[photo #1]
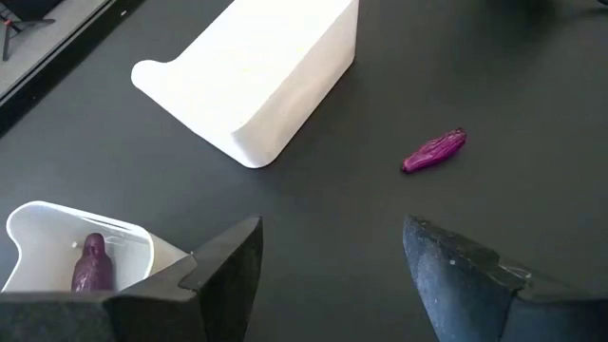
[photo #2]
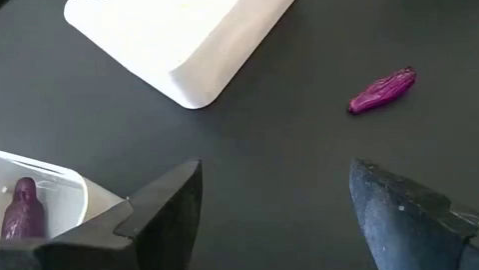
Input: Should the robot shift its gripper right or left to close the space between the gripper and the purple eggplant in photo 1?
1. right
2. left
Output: 1. right
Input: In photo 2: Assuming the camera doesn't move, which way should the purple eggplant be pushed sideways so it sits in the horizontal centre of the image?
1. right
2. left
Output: 2. left
